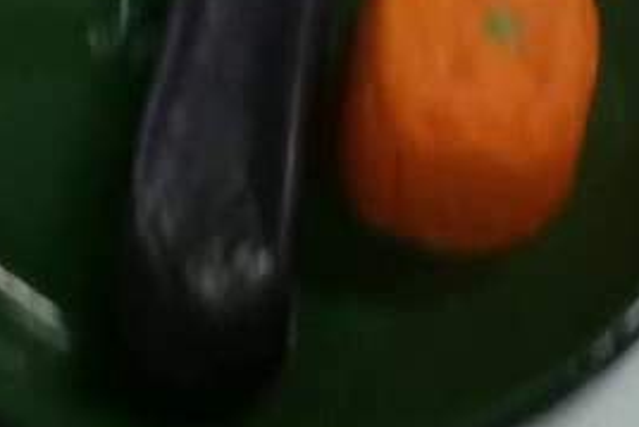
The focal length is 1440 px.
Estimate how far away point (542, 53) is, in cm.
28.5
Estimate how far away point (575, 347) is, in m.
0.29
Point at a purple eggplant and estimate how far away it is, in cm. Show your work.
Pixel: (208, 258)
Edges: (172, 8), (323, 34)
Span in the image = sqrt((323 - 172)**2 + (34 - 8)**2) = 153 px
True span ~ 3.1 cm
Distance from the camera = focal length * true span / span in the image = 1440 * 3.1 / 153 = 29.2 cm
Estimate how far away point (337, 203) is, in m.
0.32
